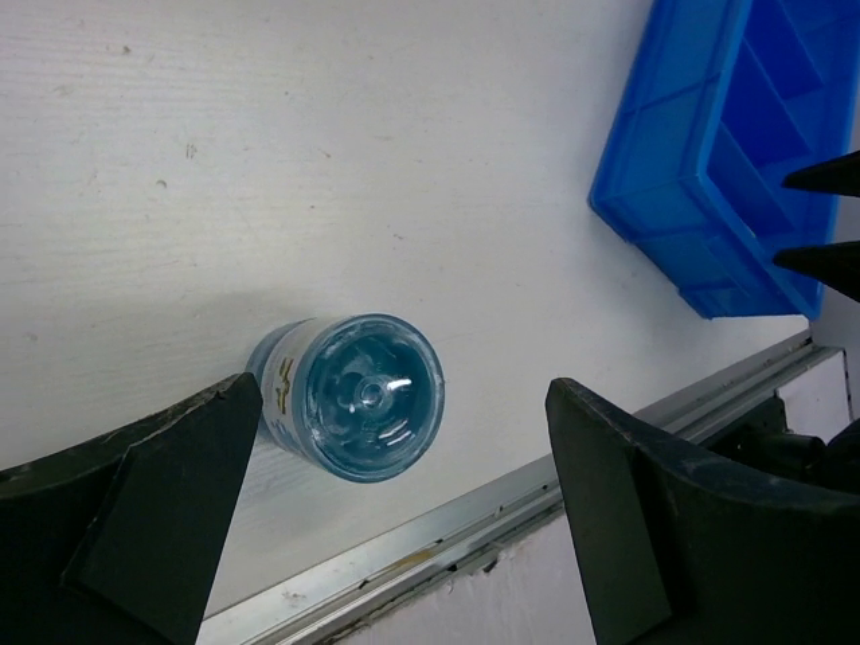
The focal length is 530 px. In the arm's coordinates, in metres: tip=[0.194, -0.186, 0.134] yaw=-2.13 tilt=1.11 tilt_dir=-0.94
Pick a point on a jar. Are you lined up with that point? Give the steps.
Jar: pixel (356, 398)
Going straight down, the gripper lands at: (326, 384)
Error right in the picture ≈ 0.013 m
Error up in the picture ≈ -0.005 m
Picture right, in the arm's axes = (cos(yaw), sin(yaw)) = (cos(-2.13), sin(-2.13)) = (-0.531, -0.848)
Picture up, in the arm's axes = (-sin(yaw), cos(yaw)) = (0.848, -0.531)
Move = error right · picture right + error up · picture up = 0.013 · (-0.531, -0.848) + (-0.005) · (0.848, -0.531) = (-0.011, -0.008) m
Target = tip + move = (0.194, -0.186) + (-0.011, -0.008) = (0.183, -0.194) m
Distance to move = √((-0.011)² + (-0.008)²) = 0.014 m
Lined up (within 0.02 m)? 0.014 < 0.02, so yes
